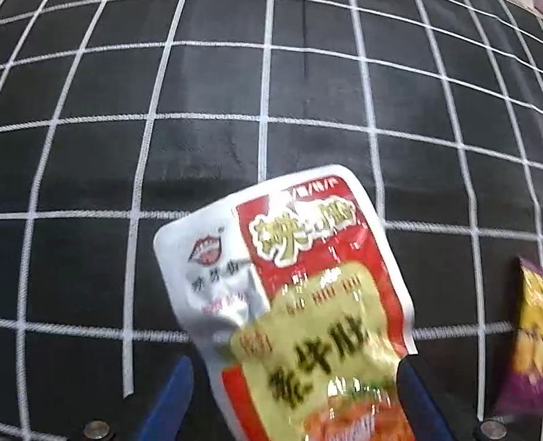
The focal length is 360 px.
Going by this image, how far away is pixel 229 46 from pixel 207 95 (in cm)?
3.4

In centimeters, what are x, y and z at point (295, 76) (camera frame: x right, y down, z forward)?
(1.1, -6.9, 16.2)

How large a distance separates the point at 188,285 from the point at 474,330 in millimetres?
122

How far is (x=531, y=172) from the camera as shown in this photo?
0.544 ft

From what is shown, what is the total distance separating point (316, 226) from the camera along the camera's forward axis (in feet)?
0.411

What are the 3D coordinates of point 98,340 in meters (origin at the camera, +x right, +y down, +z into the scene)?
(-0.066, 0.043, 0.117)

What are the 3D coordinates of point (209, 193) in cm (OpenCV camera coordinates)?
(-2.4, -1.1, 13.9)

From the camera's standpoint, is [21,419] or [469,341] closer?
[21,419]

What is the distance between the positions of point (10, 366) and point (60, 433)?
3.4cm

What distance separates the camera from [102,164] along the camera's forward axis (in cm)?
13.8

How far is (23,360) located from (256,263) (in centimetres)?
10.4

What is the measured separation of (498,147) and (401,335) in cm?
12.6

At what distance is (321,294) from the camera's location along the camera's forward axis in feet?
0.377

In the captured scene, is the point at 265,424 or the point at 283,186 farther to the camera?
the point at 283,186

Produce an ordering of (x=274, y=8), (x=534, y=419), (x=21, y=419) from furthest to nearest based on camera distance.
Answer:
(x=274, y=8)
(x=534, y=419)
(x=21, y=419)

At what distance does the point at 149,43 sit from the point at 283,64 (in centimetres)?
6.9

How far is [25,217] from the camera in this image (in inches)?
5.02

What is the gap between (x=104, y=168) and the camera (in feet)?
0.452

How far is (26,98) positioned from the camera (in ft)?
0.475

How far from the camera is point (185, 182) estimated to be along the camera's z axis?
5.49 inches

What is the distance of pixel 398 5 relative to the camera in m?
0.192

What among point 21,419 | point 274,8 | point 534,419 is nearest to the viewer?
point 21,419

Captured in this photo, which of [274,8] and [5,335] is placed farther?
[274,8]
